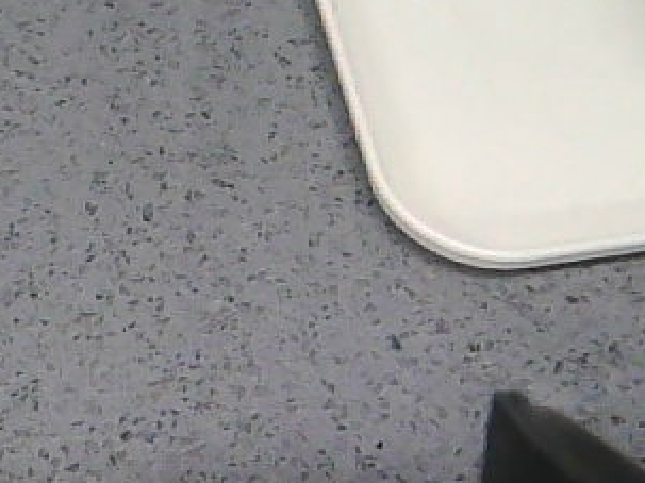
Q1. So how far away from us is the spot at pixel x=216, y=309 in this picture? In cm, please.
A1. 27.2 cm.

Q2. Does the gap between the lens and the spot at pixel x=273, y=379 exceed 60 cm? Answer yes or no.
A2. no

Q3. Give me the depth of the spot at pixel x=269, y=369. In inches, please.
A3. Its depth is about 10.5 in.

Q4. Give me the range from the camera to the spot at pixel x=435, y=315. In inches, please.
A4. Roughly 11.0 in.

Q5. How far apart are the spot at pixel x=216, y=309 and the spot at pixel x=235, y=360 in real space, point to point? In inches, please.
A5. I'd say 0.6 in.

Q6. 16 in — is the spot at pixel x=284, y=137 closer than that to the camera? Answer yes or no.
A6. yes

